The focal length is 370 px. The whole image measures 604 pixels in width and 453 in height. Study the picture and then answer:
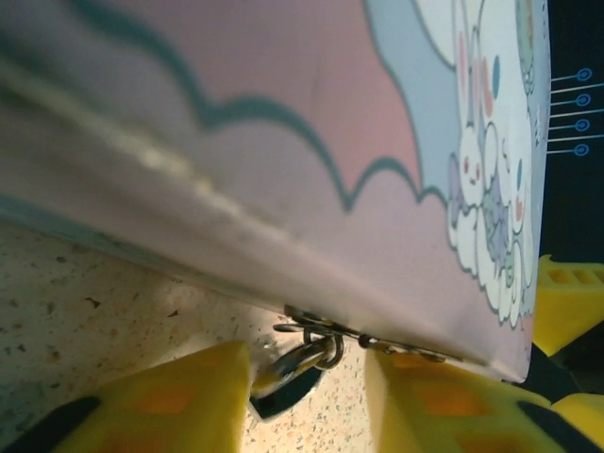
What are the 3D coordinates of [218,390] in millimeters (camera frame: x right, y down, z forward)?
(-15, 30, 67)

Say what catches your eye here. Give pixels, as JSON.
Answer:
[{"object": "pale blue cartoon tin", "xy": [283, 141]}, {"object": "padlock", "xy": [300, 365]}]

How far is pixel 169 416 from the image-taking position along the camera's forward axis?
5.8 cm

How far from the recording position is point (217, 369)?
2.90 inches

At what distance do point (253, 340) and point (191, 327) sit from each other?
0.027 m

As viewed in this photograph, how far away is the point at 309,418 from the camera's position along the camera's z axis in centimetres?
15.0

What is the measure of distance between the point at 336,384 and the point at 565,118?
0.603m

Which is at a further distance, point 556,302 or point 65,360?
point 556,302

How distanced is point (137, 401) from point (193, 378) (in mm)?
11

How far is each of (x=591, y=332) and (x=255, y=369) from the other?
0.181 meters

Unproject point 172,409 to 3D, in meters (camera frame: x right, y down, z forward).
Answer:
(-0.022, 0.031, 0.062)

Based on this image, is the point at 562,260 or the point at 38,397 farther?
the point at 562,260

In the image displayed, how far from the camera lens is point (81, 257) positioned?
0.079 meters

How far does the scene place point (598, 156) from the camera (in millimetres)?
540

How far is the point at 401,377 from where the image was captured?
2.82 inches

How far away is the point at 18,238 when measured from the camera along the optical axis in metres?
0.070

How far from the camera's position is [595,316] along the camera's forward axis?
0.600 ft

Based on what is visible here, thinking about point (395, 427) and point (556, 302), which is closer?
point (395, 427)
